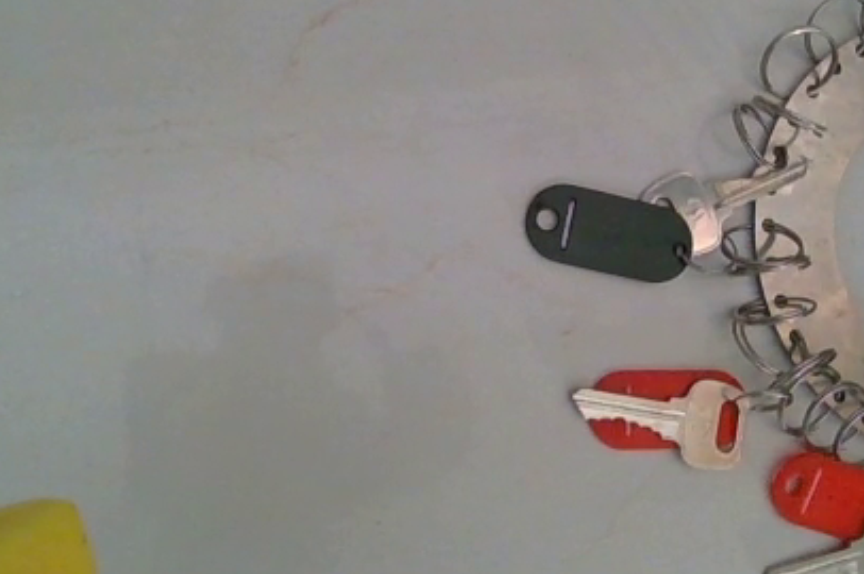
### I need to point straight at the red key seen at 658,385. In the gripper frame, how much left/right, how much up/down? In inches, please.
In gripper coordinates, pointing the fingers straight at the red key seen at 658,385 calls for a shift of 1.8 in right and 2.8 in down.

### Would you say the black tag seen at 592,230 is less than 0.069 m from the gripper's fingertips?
No.

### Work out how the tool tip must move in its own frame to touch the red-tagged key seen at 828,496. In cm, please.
Move 9.7 cm right, 10.6 cm down and 11.9 cm forward.

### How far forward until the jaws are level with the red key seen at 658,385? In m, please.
It's 0.127 m.

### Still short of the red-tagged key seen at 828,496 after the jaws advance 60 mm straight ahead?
Yes.

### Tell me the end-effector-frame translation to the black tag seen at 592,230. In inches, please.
The hand-frame displacement from the fingertips to the black tag seen at 592,230 is 1.0 in right, 1.2 in down and 5.6 in forward.

